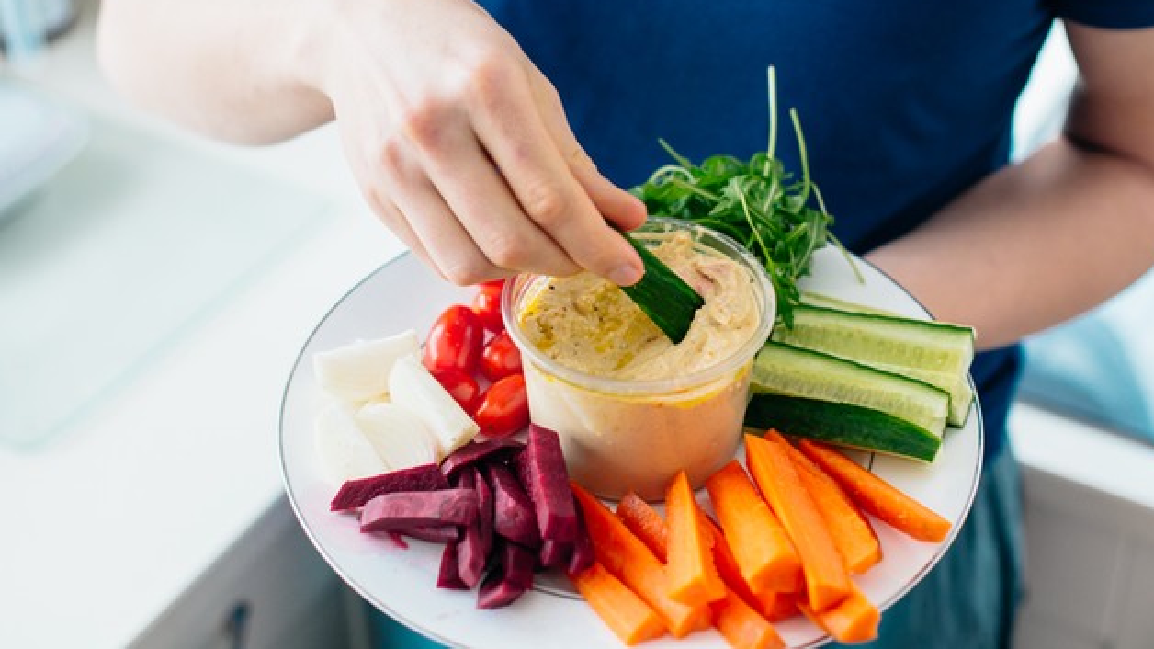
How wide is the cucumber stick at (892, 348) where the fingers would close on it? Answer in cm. 1.9
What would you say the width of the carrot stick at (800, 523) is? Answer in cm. 1.3
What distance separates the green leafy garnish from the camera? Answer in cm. 79.2
